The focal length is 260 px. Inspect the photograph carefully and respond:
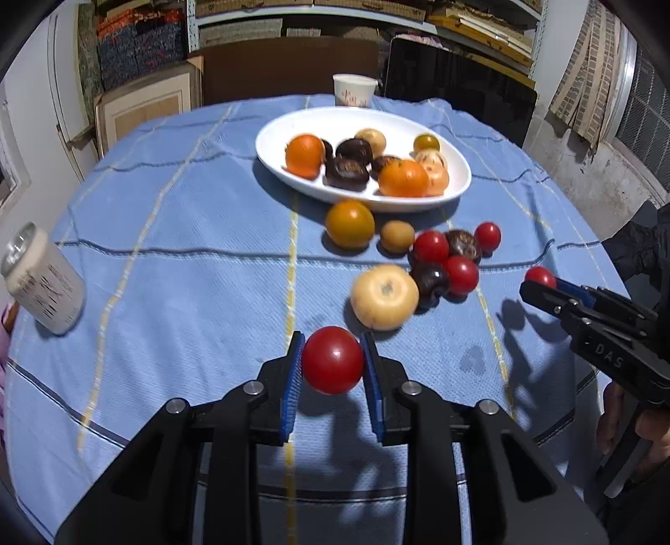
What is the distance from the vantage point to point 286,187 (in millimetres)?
250

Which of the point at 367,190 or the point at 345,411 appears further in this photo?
the point at 367,190

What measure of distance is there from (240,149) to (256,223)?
16.4 cm

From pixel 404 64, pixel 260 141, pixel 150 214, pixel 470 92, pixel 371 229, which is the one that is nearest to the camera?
pixel 371 229

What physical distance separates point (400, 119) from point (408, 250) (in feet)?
0.830

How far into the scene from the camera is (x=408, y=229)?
19.7 centimetres

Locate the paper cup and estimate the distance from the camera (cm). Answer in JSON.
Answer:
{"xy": [354, 90], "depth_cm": 31.9}

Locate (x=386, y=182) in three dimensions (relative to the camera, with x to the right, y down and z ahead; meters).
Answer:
(0.049, -0.083, 0.213)

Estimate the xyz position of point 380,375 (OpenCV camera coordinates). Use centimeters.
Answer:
(1.7, 3.4, 8.3)

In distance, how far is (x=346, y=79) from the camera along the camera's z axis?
0.338 meters

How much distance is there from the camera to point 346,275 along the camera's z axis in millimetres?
194

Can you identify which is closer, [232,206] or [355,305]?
[355,305]

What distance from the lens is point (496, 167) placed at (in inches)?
13.84

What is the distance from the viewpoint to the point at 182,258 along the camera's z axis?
19.1 centimetres

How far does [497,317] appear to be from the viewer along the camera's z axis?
0.181 metres

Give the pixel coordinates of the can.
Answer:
(43, 285)

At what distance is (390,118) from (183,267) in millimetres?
353

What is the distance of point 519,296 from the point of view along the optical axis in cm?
19.6

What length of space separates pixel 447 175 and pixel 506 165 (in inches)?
10.05
